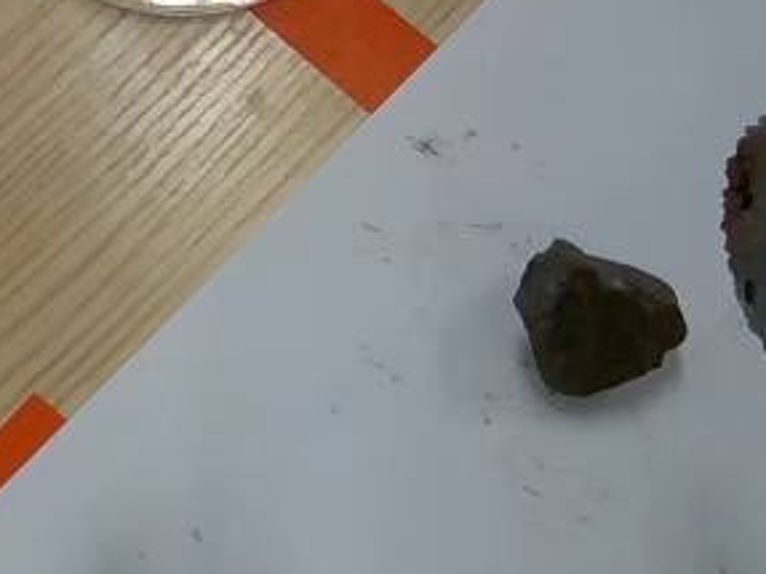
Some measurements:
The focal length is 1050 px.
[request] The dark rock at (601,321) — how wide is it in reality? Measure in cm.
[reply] Somewhere near 2.3 cm.
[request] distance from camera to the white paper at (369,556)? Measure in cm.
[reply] Its depth is about 17.6 cm.
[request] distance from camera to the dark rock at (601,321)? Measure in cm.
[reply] It's about 16.7 cm away.
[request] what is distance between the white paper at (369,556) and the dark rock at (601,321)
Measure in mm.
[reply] It comes to 55 mm.
